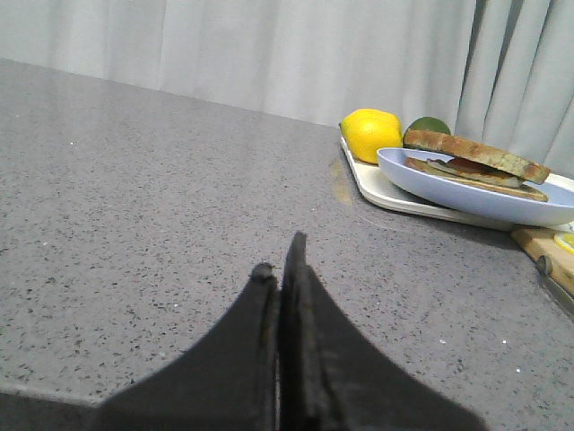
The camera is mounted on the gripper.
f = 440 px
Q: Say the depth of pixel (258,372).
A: 6.5 centimetres
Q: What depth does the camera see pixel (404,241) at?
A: 38.9 centimetres
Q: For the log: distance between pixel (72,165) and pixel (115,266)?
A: 17.2 centimetres
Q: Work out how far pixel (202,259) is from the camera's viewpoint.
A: 29.7 centimetres
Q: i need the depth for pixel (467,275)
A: 35.3 centimetres
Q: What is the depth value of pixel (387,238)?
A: 38.6 centimetres
